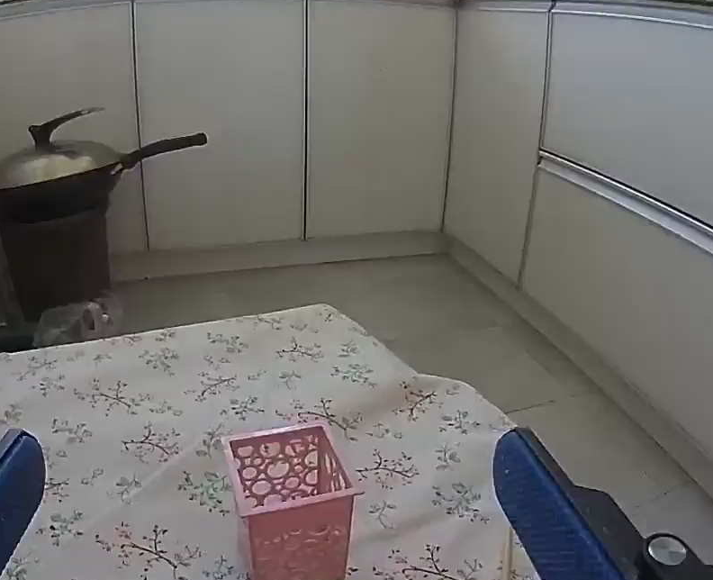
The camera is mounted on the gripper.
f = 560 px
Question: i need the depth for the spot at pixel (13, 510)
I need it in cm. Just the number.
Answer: 8.8

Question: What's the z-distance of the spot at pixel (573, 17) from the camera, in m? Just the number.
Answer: 0.915

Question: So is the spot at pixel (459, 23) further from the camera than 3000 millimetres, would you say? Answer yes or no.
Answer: no

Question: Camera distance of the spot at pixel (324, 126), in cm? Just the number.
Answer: 132.2

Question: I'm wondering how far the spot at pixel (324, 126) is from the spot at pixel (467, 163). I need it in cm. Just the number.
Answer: 38.1

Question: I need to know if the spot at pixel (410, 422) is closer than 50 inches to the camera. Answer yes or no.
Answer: yes

